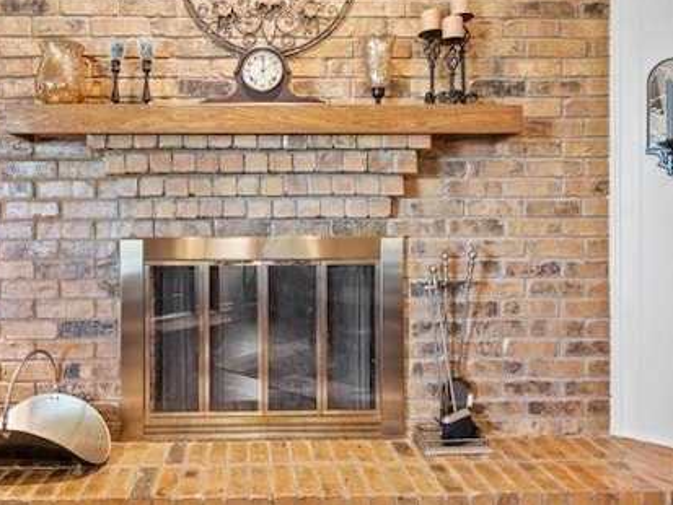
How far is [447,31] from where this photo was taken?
94.8 inches

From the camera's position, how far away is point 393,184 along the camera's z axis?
2.48 meters

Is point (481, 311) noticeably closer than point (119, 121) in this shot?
No

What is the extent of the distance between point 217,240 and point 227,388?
23.9 inches

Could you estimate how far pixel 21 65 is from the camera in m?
2.34

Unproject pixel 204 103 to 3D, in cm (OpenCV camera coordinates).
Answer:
(-49, -55, 226)

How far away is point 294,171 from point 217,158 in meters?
0.30

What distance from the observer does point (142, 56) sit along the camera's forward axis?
2330 millimetres

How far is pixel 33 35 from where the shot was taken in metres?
2.34

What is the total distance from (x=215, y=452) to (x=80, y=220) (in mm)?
1041

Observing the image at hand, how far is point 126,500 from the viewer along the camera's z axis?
194 centimetres

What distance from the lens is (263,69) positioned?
2.38 meters

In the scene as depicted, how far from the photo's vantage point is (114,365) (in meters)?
2.43

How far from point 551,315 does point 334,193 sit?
39.7 inches

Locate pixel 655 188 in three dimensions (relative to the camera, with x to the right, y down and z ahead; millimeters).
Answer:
(1228, -252, 2587)

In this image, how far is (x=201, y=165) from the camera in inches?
92.7

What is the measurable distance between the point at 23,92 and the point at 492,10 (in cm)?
190

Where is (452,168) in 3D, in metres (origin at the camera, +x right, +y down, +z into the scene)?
(0.46, -0.34, 2.59)

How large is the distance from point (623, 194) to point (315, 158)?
1.25m
